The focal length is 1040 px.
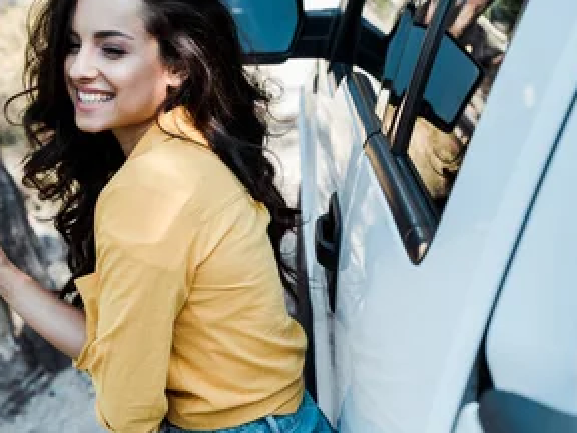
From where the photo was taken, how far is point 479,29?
1451mm

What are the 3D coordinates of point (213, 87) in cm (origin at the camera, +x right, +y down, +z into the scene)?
(-14, -24, 193)

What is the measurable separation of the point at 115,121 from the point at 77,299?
20.8 inches

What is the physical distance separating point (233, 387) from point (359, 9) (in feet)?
3.86

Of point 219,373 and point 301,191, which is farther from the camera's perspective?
point 301,191

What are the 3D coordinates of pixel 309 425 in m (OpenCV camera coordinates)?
(0.04, 0.36, 1.78)

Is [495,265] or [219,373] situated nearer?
[495,265]

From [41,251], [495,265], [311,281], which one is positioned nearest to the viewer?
[495,265]

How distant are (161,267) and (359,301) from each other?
0.31 m

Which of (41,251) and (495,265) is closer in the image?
(495,265)

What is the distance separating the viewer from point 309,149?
2847mm

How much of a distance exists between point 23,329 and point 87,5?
4.37 meters

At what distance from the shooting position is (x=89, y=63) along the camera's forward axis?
1863 millimetres

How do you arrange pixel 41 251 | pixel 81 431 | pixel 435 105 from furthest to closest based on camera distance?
pixel 41 251 → pixel 81 431 → pixel 435 105

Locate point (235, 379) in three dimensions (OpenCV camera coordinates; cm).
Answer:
(-9, 27, 173)

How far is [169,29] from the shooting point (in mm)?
1894

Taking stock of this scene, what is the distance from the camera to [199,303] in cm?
168

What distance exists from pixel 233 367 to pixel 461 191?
2.32 ft

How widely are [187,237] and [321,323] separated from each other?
615mm

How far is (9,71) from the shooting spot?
41.5 ft

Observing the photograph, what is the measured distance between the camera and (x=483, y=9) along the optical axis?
1.47 m

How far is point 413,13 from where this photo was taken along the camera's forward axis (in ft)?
6.48

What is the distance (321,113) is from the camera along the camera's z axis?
106 inches
